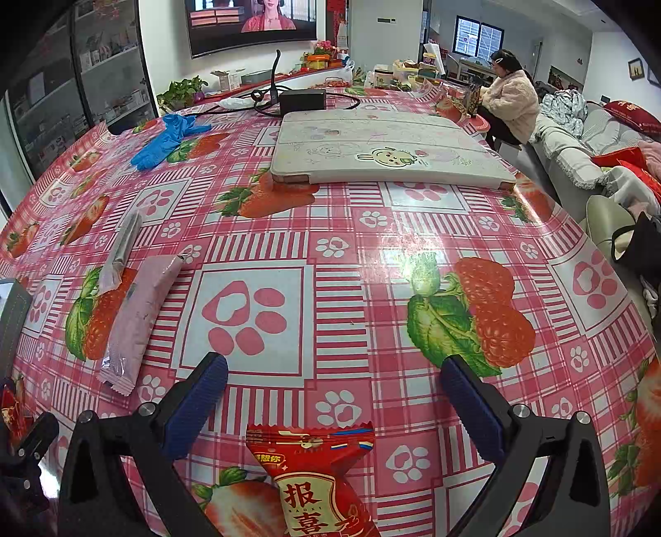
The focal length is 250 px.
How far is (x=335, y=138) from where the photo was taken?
0.737 ft

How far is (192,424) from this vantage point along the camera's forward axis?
0.07 m

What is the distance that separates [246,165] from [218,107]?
0.997 feet

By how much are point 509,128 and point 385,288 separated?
1817 millimetres

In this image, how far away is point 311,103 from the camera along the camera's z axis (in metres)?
0.29

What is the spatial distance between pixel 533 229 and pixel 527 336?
11.3 centimetres

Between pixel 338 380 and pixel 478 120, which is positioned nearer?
pixel 338 380

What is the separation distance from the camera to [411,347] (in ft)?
0.37

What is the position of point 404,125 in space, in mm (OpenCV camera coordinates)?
(86, -189, 258)

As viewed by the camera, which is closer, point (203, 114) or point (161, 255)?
point (161, 255)

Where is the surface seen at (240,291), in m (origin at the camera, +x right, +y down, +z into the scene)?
(-0.049, 0.005, 0.130)

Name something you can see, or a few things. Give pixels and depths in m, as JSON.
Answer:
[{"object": "white tablet case", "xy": [388, 148], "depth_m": 0.212}, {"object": "stick packet", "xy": [120, 251], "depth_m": 0.137}, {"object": "pink bar", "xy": [141, 314], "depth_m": 0.108}, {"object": "person", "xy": [512, 99], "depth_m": 0.949}]

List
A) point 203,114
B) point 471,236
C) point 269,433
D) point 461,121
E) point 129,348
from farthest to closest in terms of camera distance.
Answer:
point 203,114 > point 461,121 > point 471,236 > point 129,348 > point 269,433

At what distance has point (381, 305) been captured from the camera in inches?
4.99

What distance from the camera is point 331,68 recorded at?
230.7 centimetres

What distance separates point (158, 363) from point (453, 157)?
286 mm

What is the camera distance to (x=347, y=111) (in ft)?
0.93

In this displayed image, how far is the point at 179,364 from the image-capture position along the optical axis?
0.10 metres
